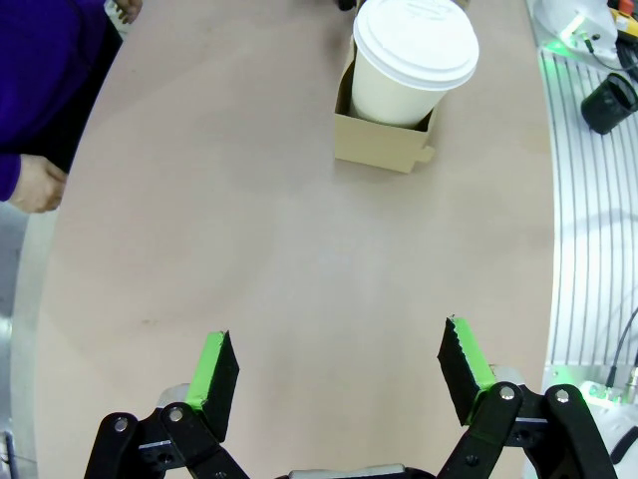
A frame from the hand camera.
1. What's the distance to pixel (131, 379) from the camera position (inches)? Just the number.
13.6
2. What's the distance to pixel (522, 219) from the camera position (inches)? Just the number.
14.0
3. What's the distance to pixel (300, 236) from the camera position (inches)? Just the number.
14.4
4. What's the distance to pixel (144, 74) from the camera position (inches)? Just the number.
16.6
